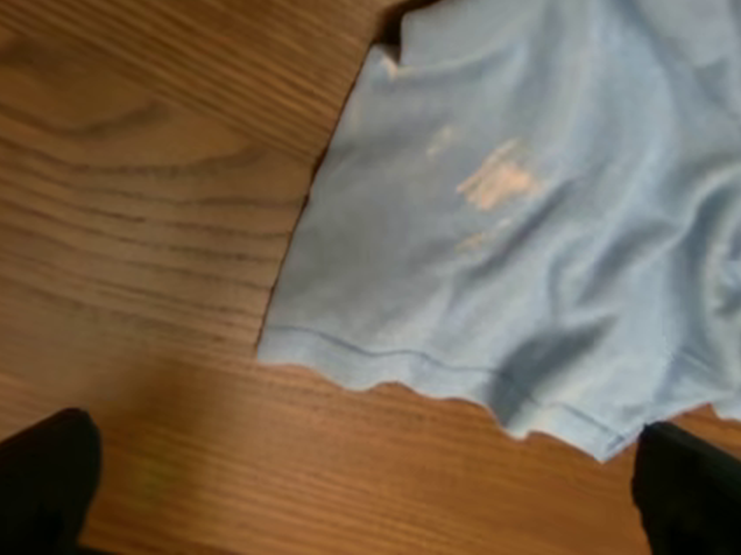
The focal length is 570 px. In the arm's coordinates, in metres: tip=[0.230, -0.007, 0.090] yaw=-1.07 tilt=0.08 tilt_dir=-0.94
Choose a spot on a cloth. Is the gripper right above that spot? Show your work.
Cloth: pixel (612, 238)
Going straight down, the gripper lands at: (345, 211)
Gap right in the image ≈ 0.090 m
Gap up in the image ≈ -0.011 m
Image right, in the arm's axes = (cos(yaw), sin(yaw)) = (cos(-1.07), sin(-1.07)) = (0.480, -0.877)
Image up, in the arm's axes = (-sin(yaw), cos(yaw)) = (0.877, 0.480)
Move = gap right × image right + gap up × image up = 0.090 × (0.480, -0.877) + (-0.011) × (0.877, 0.480) = (0.034, -0.084) m
New position = tip + move = (0.230, -0.007) + (0.034, -0.084) = (0.264, -0.091) m
Distance to move = √(0.034² + (-0.084)²) = 0.091 m
Lined up (within 0.02 m)? 0.091 ≥ 0.02, so no
